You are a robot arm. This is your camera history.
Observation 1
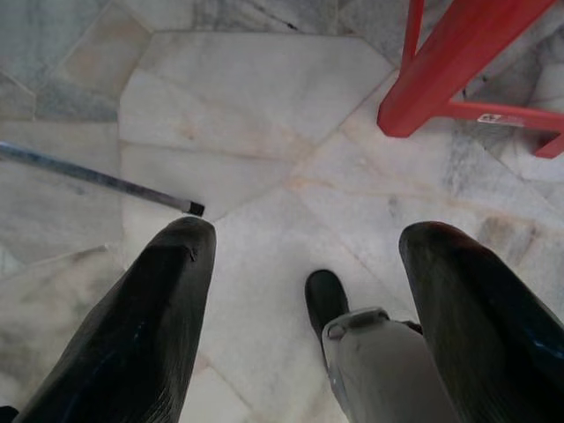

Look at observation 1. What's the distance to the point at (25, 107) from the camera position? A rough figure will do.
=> Around 72 cm.
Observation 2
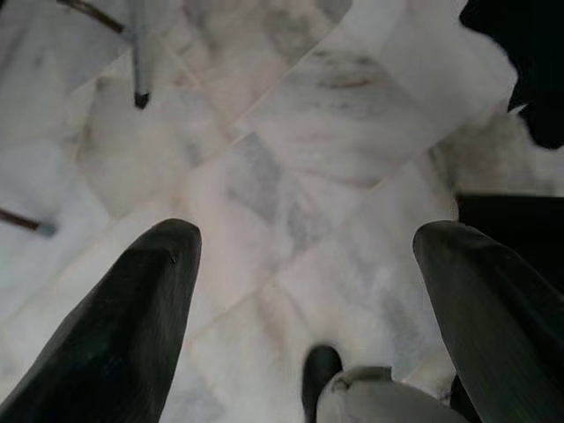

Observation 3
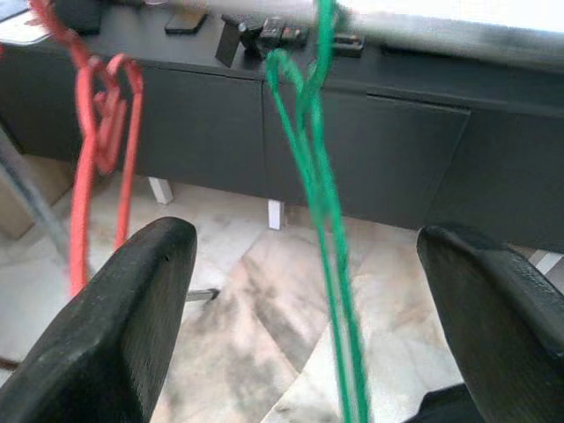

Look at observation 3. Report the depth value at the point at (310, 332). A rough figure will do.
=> Around 91 cm.
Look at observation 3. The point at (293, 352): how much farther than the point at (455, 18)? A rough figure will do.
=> Around 76 cm.
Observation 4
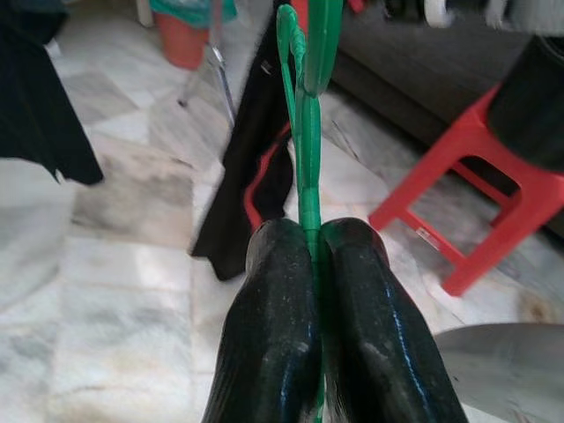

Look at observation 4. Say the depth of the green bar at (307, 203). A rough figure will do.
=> Around 10 cm.
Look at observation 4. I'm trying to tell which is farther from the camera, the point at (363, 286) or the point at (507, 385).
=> The point at (507, 385).
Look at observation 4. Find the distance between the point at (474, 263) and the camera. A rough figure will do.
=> Around 92 cm.
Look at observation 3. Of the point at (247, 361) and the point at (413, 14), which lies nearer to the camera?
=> The point at (413, 14).
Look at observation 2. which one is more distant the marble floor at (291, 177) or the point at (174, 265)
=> The marble floor at (291, 177).
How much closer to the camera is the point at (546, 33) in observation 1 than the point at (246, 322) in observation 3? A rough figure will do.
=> 24 cm.
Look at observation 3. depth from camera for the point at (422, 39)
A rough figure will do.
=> Around 13 cm.
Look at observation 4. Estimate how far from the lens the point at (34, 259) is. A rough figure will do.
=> Around 87 cm.
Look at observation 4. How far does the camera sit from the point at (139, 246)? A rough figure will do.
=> Around 93 cm.
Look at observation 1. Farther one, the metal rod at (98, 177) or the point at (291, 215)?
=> The point at (291, 215).
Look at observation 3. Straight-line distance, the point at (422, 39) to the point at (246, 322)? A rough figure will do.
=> Around 89 cm.
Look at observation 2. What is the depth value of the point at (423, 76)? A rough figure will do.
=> Around 83 cm.
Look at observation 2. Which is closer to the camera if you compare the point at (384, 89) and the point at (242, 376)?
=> The point at (242, 376).
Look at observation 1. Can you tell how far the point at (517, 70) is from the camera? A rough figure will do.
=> Around 69 cm.
